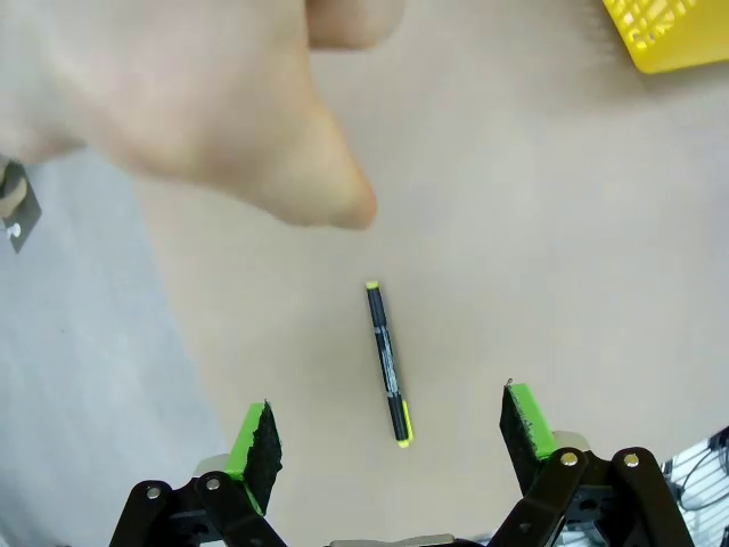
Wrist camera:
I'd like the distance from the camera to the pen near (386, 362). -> From the look of it, the pen near (386, 362) is 0.307 metres from the camera.
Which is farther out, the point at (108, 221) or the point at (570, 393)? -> Measured from the camera, the farther of the point at (108, 221) and the point at (570, 393) is the point at (108, 221).
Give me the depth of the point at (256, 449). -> In this image, the depth of the point at (256, 449) is roughly 0.115 metres.
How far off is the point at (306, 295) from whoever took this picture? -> The camera is separated from the point at (306, 295) by 0.317 metres.
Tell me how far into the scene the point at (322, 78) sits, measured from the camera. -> The point at (322, 78) is at a depth of 0.294 metres.
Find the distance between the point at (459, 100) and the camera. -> In this image, the depth of the point at (459, 100) is roughly 0.283 metres.
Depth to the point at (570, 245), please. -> From the lens, the point at (570, 245) is about 0.286 metres away.
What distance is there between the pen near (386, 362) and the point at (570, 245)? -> The distance from the pen near (386, 362) to the point at (570, 245) is 0.167 metres.
